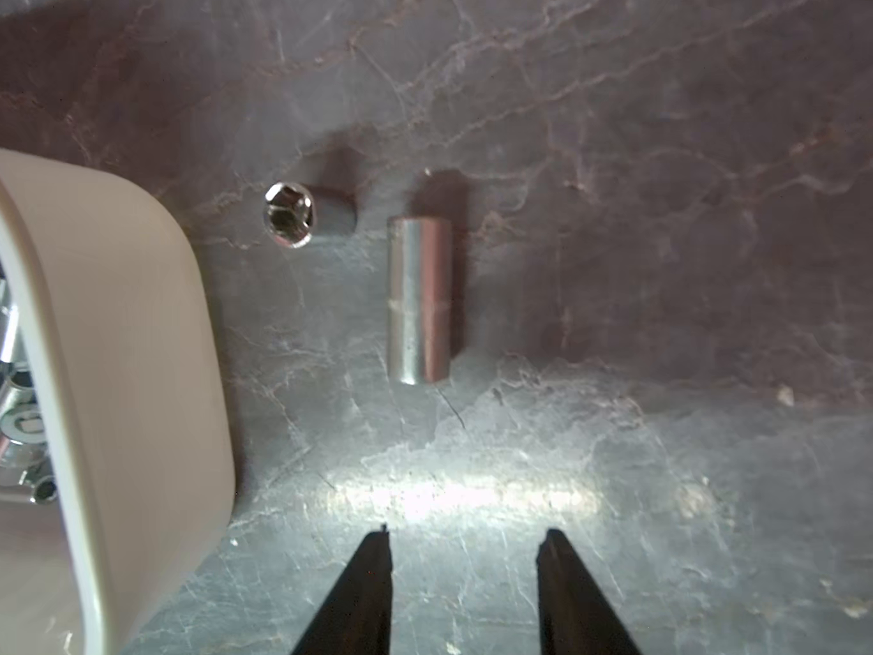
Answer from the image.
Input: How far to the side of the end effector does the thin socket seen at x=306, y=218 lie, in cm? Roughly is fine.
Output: left: 4 cm
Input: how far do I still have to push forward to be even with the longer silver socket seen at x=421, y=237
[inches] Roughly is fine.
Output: about 2 in
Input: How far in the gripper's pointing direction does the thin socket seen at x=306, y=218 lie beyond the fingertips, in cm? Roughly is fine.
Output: about 6 cm
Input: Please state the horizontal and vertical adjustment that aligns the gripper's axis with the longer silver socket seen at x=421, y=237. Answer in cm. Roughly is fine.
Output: left: 1 cm / up: 5 cm
